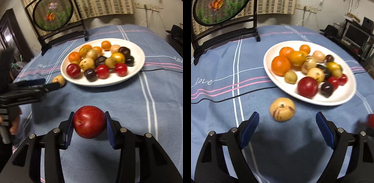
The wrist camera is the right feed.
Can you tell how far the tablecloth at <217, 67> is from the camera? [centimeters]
The depth is 20.6 centimeters.
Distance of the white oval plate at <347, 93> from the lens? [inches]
About 6.2 inches.
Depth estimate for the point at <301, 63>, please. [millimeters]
That's 181 millimeters.
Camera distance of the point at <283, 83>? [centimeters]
About 17.5 centimeters from the camera.
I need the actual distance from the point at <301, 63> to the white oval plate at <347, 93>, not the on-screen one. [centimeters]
Around 12.9 centimeters, point to point.
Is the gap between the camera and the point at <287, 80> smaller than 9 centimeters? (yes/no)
No.
